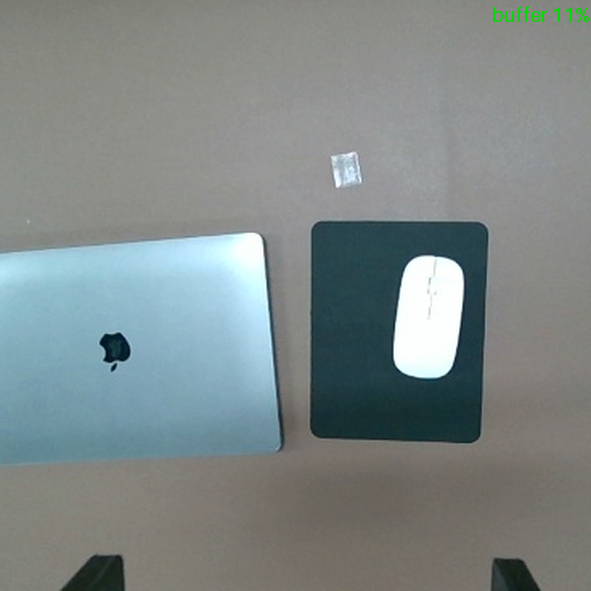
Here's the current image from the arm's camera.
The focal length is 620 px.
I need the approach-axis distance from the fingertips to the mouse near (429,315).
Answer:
about 42.8 cm
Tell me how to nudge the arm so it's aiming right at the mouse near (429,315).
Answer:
8.6 cm right, then 4.6 cm up
